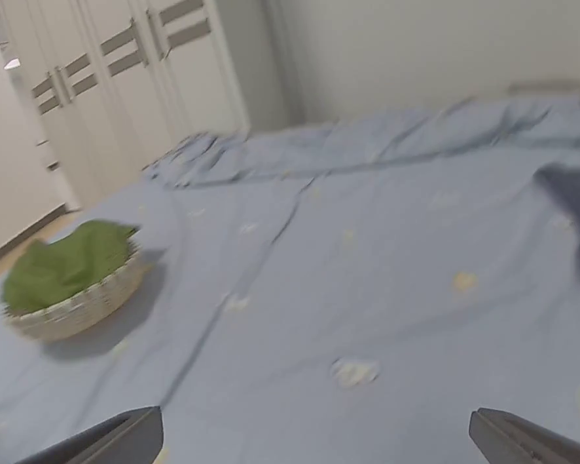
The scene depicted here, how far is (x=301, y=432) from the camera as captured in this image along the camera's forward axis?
27.6 centimetres

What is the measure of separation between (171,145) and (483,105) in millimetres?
1469

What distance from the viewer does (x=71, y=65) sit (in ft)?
5.51

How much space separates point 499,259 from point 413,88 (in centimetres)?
148.9

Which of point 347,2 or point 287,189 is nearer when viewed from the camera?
point 287,189

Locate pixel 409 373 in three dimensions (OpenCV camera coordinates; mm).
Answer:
(117, 138, 303)

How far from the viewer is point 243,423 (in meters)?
0.30

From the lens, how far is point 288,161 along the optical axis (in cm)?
96.6

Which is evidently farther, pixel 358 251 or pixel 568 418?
pixel 358 251

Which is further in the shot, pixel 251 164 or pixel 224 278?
pixel 251 164

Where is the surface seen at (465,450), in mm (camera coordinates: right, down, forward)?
(141, 175, 219)

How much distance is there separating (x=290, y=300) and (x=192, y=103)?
1.39 meters

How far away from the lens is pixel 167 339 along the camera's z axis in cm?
43.4

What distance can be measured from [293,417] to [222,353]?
0.13 m

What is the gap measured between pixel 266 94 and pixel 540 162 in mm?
1343

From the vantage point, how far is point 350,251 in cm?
52.4

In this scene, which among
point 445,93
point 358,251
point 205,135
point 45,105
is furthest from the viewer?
point 45,105

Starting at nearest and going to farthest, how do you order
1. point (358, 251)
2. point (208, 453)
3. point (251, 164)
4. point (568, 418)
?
point (568, 418) < point (208, 453) < point (358, 251) < point (251, 164)

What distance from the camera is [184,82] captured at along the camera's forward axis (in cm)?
151.3

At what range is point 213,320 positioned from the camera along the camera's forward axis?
0.45 meters

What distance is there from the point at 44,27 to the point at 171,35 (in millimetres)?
1016

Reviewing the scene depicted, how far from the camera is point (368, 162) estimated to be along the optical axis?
0.84 meters

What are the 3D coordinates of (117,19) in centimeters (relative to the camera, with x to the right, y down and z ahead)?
(-87.4, -106.9, 144.8)
